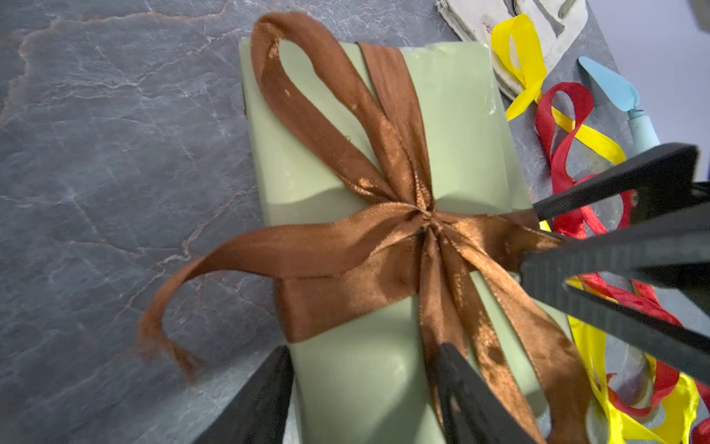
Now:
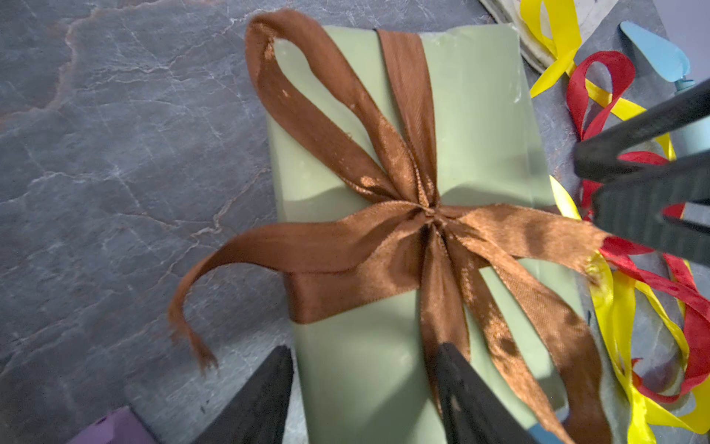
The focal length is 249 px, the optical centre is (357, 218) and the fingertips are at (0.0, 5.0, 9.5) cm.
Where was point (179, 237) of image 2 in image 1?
[143, 266]
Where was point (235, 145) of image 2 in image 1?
[208, 166]
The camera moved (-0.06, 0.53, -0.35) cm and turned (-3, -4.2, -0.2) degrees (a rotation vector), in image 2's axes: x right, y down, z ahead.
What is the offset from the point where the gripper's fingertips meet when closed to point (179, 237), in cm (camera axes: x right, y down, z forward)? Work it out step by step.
Same point in image 1: (143, 266)
Lens distortion: small, but non-square pixels can throw off triangulation
Depth by eye ~ 13.1 cm
Right of the camera = (x - centre x) * depth / focal length = (179 - 357) * 13.1 / 249 = -9.4 cm
Down from the camera = (y - centre y) * depth / focal length = (237 - 218) * 13.1 / 249 = 1.0 cm
From the fingertips = (right, down, depth) - fingertips = (-9.4, 1.0, 13.1) - (0.0, 5.0, 9.5) = (-9.4, -4.0, 3.6) cm
Would closing now pinch that exact spot? no
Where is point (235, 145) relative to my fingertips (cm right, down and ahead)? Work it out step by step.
Same point in image 1: (208, 166)
Lens distortion: small
Without the rotation = (208, 166) rotated by (3, 4.2, 0.2) degrees = (230, 154)
Parallax in y = 154 - 145 = 9 px, too small to triangulate
Depth by eye ~ 14.6 cm
Right of the camera ~ -7.2 cm
Down from the camera ~ -4.0 cm
From the fingertips = (right, down, depth) - fingertips = (-7.2, -4.0, 14.6) - (0.0, 5.0, 9.5) = (-7.2, -9.0, 5.1) cm
Would closing now pinch that exact spot? no
